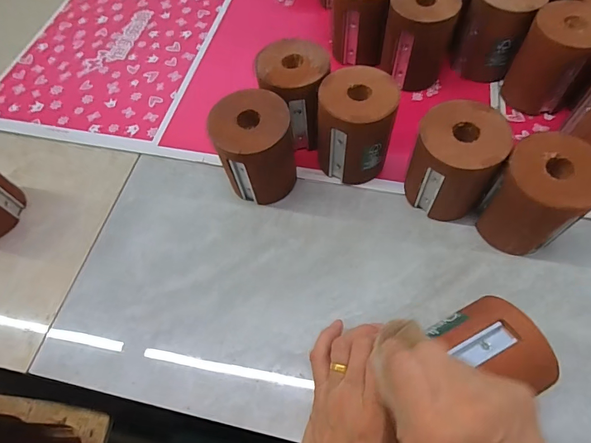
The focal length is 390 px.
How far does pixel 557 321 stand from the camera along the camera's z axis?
1.181 feet

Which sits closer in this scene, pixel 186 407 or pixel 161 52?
pixel 186 407

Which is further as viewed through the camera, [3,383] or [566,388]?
[3,383]

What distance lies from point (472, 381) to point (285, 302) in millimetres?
198

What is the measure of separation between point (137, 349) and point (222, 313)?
86 mm

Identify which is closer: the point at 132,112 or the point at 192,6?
the point at 132,112

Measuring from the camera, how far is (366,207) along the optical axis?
17.16 inches

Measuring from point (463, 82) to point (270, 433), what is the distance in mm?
488

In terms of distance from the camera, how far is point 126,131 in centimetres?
51.1

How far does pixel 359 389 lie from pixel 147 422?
0.98 meters

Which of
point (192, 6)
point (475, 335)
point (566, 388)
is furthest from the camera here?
point (192, 6)

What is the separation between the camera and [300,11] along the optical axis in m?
0.63

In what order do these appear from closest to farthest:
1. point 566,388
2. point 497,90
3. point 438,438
point 438,438, point 566,388, point 497,90

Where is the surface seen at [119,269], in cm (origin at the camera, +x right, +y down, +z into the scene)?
(-18.8, 5.2, 41.3)

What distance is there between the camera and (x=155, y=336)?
1.235 ft

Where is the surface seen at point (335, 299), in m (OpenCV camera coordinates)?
(0.040, 0.078, 0.383)

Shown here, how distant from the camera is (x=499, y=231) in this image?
1.244 feet

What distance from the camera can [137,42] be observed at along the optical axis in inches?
23.81

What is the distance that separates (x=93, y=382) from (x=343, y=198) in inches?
12.18

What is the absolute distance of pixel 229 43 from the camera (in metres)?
0.59

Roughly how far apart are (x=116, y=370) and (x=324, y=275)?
0.711ft

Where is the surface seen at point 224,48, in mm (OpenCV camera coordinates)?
(-108, -263, 586)

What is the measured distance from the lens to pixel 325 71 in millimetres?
395
